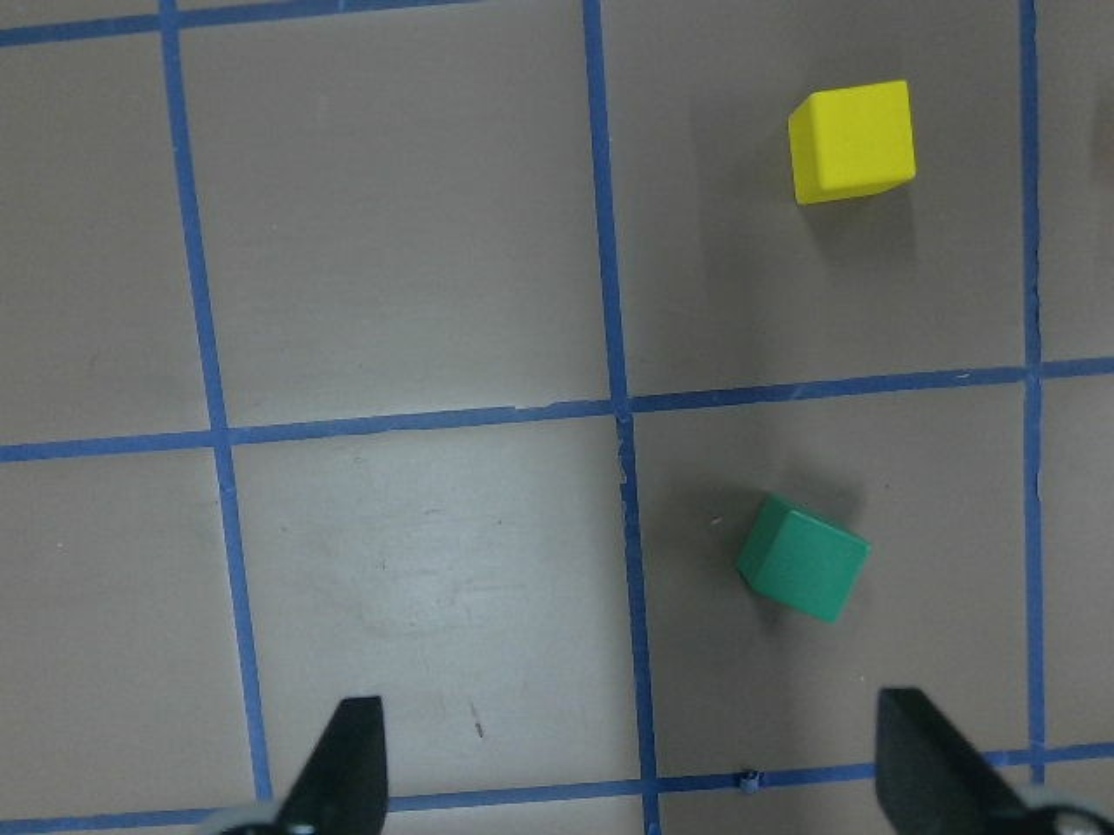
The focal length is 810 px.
After a quarter turn to the right, which edge would the yellow cube near x=853, y=131 be closer to, the top or bottom?
(1) bottom (2) top
(1)

If a printer prints this photo starting from its top edge, which of the green cube near x=798, y=557 or the yellow cube near x=853, y=131 gets printed first?
(1) the yellow cube (2) the green cube
(1)

Splitting the image down the middle, would the right piece hold more or less of the yellow cube near x=853, y=131 than the left piece?
(1) less (2) more
(2)

